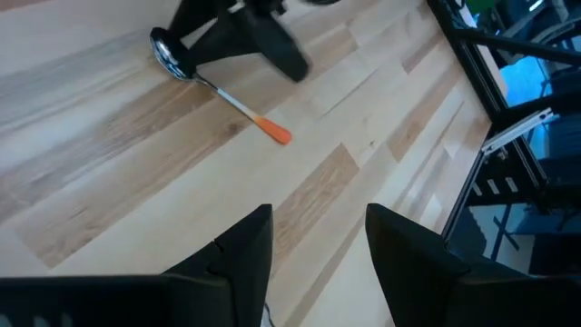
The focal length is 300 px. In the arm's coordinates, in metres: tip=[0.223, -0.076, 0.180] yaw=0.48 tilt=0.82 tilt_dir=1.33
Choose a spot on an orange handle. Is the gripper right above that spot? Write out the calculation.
Orange handle: at (275, 131)
Spot straight below the gripper: (182, 228)
Offset right in the picture ≈ 0.094 m
Offset up in the picture ≈ 0.110 m
Picture right, in the arm's axes = (cos(yaw), sin(yaw)) = (cos(0.48), sin(0.48)) = (0.887, 0.462)
Picture up, in the arm's axes = (-sin(yaw), cos(yaw)) = (-0.462, 0.887)
Move = offset right · picture right + offset up · picture up = 0.094 · (0.887, 0.462) + 0.110 · (-0.462, 0.887) = (0.033, 0.141) m
New position = tip + move = (0.223, -0.076) + (0.033, 0.141) = (0.256, 0.065) m
Length of the move = √(0.033² + 0.141²) = 0.145 m
Lined up (within 0.02 m)? 0.145 ≥ 0.02, so no
